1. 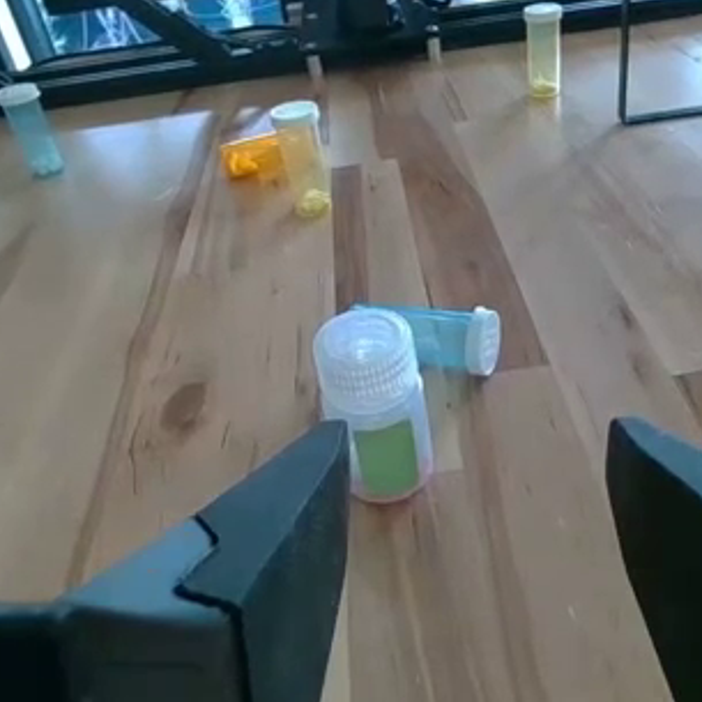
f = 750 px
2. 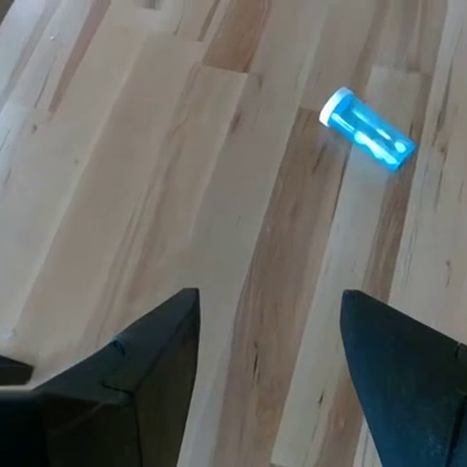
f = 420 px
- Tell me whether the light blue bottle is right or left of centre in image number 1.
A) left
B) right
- A) left
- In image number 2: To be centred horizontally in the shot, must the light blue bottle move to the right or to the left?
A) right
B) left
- B) left
